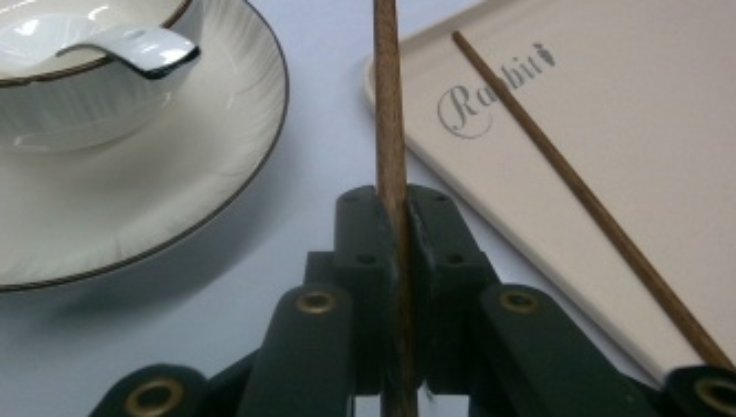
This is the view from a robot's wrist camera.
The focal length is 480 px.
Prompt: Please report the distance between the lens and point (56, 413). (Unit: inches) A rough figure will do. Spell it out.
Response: Six inches.

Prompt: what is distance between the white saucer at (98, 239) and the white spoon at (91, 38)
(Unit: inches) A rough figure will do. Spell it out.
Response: Three inches.

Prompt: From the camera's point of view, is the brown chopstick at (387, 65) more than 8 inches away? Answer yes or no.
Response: No.

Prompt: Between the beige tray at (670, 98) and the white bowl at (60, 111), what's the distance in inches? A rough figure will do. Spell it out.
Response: Twelve inches.

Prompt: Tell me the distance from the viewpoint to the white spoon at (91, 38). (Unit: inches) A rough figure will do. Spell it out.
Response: Five inches.

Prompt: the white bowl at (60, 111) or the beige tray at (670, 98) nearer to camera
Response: The white bowl.

